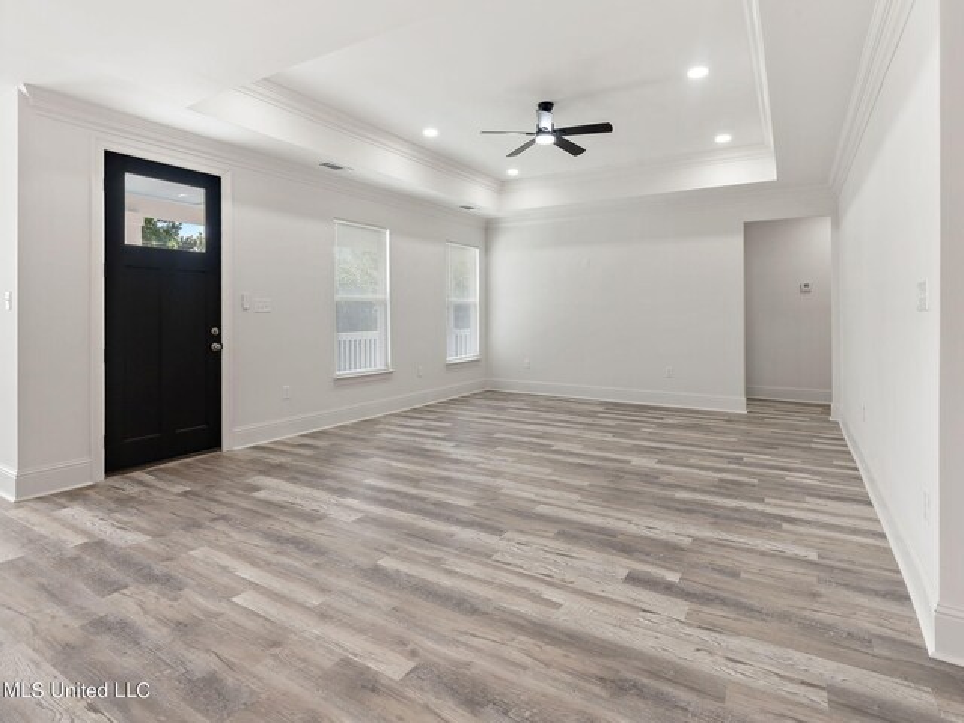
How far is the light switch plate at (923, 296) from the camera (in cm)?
203.7
